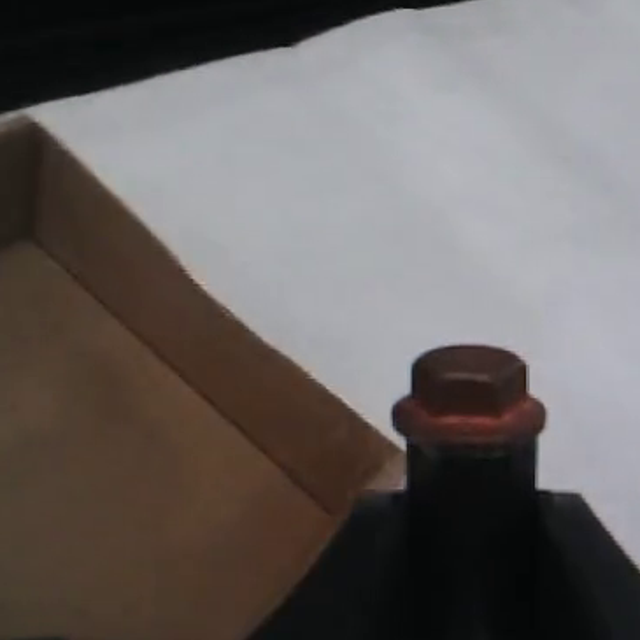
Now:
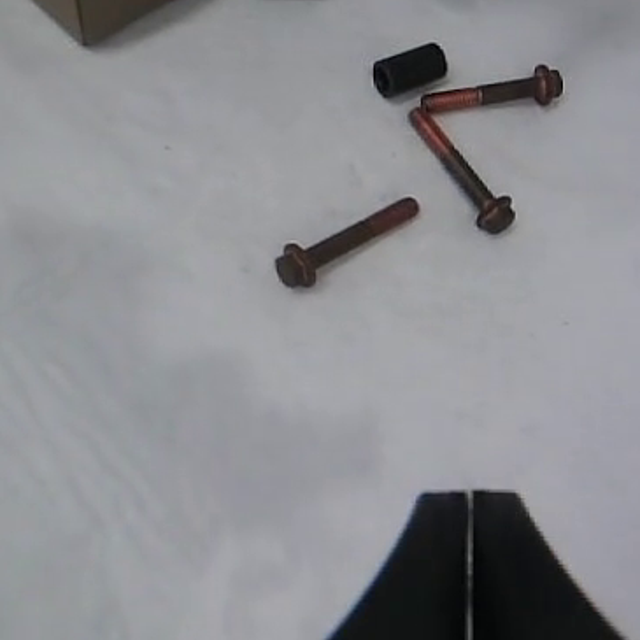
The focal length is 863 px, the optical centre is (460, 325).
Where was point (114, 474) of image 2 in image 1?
out of view
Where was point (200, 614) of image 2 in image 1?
out of view
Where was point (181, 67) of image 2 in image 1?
out of view
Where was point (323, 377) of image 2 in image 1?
out of view
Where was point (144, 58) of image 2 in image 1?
out of view
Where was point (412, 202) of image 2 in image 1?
out of view
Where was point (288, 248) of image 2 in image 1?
out of view
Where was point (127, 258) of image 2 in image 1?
out of view
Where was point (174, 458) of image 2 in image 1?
out of view
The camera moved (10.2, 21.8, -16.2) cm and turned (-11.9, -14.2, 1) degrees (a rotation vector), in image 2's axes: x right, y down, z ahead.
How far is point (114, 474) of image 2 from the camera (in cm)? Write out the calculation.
Same point in image 1: out of view, so can't triangulate
Depth ≈ 32.0 cm
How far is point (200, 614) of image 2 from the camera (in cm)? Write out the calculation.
Same point in image 1: out of view, so can't triangulate
Depth ≈ 31.0 cm
